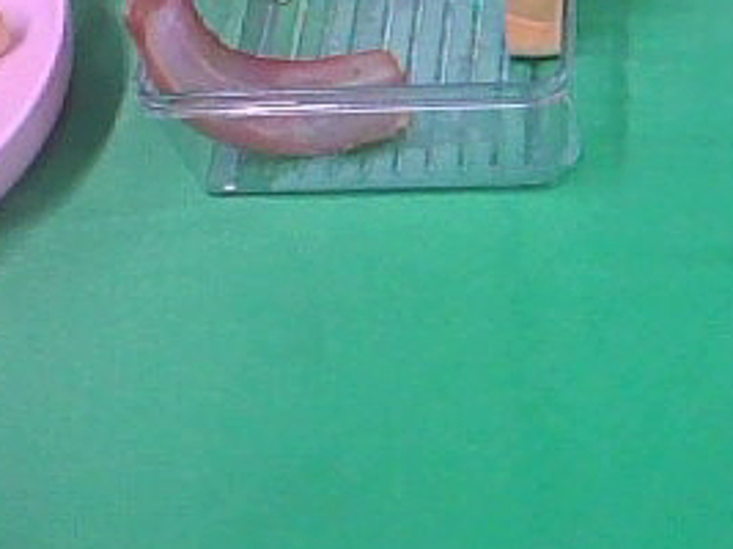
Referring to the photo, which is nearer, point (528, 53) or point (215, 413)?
point (215, 413)

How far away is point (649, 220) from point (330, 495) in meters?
0.129

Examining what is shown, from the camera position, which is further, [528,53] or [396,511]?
[528,53]

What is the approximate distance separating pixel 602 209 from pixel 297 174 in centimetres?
10.0

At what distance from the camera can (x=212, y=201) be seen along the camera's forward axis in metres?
0.455

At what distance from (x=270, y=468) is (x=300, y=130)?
0.110 m

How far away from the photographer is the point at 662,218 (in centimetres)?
41.6

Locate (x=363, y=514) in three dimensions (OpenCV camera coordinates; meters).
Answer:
(-0.001, 0.066, 0.374)

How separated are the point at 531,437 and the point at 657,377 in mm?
40

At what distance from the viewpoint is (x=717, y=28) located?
46.2cm

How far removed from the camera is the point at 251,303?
426 mm

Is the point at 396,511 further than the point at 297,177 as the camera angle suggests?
No

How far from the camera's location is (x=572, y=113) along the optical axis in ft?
1.401

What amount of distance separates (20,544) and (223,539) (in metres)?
0.057

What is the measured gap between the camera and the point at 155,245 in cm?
44.8

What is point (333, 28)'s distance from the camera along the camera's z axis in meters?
0.495

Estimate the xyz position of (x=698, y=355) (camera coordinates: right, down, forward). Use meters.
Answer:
(0.095, 0.023, 0.384)

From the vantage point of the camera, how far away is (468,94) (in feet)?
1.372

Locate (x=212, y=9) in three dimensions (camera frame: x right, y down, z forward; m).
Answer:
(-0.049, -0.087, 0.469)

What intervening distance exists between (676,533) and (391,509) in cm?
7.8

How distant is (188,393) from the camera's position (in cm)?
41.0
